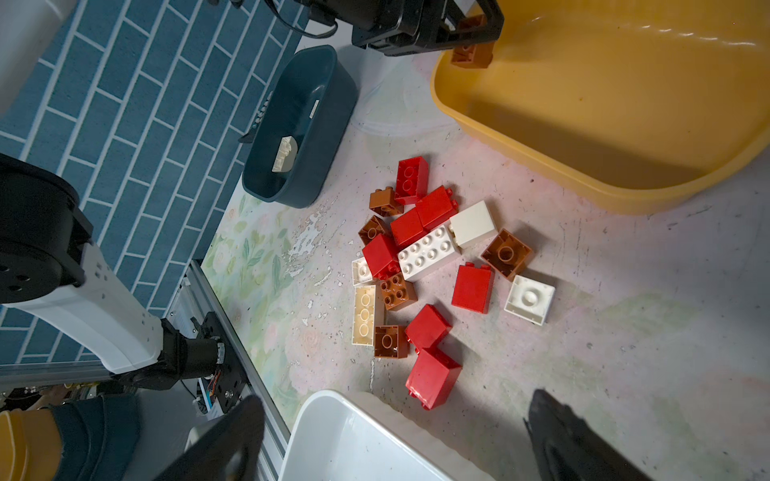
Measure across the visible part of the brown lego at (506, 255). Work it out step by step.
Real span ≈ 3.3 cm
Edge pixels: (496, 269), (519, 240)
Apparent span = √((519 - 496)² + (269 - 240)²) = 37 px
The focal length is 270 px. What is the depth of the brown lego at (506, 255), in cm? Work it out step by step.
Distance from the camera = focal length × real span / apparent span = 270 × 3.3 / 37 = 24.1 cm
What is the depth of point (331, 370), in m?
0.353
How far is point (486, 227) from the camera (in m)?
0.267
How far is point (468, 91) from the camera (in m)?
0.311
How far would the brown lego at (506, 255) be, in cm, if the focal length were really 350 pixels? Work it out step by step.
Distance from the camera = focal length × real span / apparent span = 350 × 3.3 / 37 = 31.2 cm
